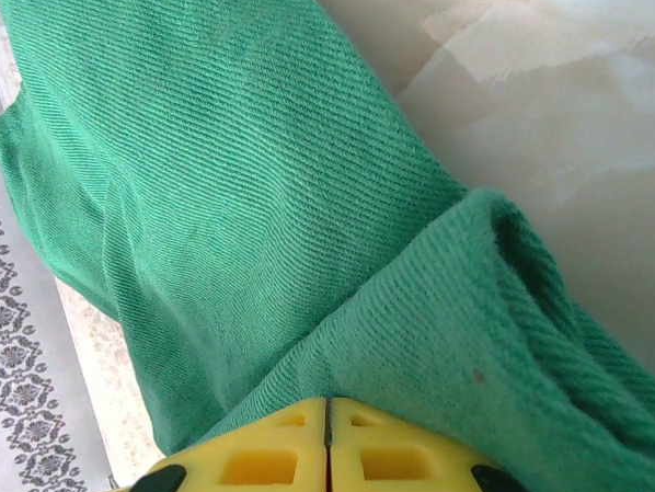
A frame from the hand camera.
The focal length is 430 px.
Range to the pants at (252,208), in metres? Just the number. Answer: 0.112
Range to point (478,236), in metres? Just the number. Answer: 0.068
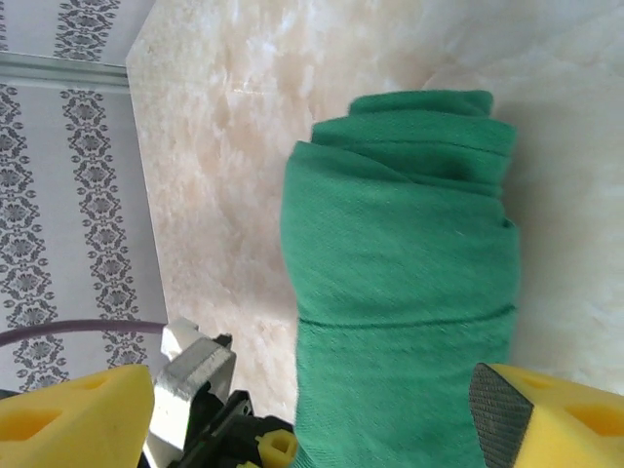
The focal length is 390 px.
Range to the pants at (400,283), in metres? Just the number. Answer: 0.140
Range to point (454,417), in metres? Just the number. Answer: 0.148
